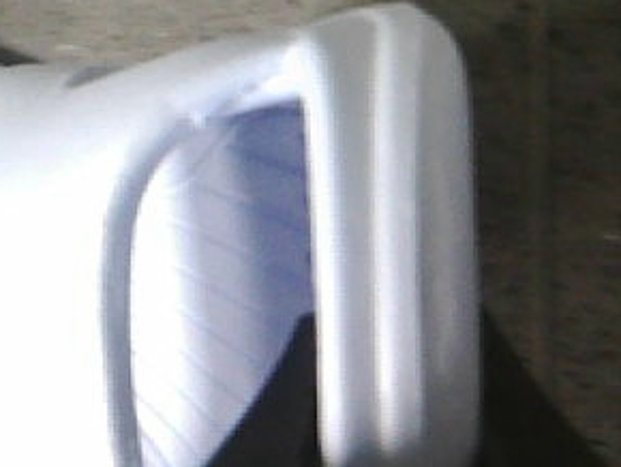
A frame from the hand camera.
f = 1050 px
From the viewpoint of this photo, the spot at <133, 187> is 12.8 cm away.
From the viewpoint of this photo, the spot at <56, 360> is 14.7 cm away.
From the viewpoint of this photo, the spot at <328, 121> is 10.7 cm away.
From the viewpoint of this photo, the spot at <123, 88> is 14.8 cm away.
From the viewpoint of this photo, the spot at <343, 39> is 11.3 cm away.
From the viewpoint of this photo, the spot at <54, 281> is 14.2 cm away.
